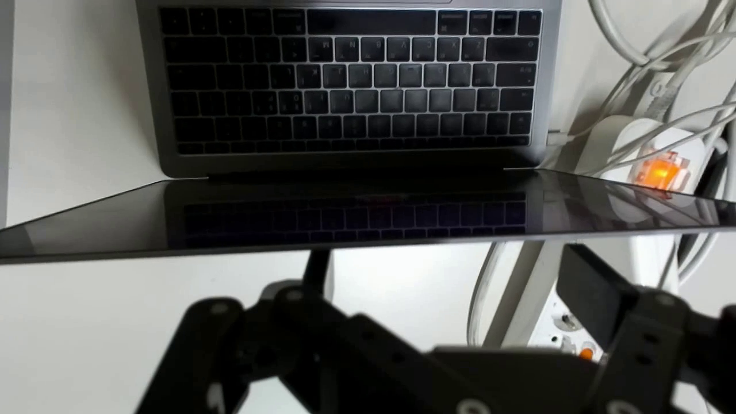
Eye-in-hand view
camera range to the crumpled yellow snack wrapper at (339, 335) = Not in the image.
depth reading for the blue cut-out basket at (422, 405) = Blue cut-out basket not visible.
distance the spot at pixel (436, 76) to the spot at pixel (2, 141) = 322 millimeters.
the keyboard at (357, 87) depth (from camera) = 316 millimeters.
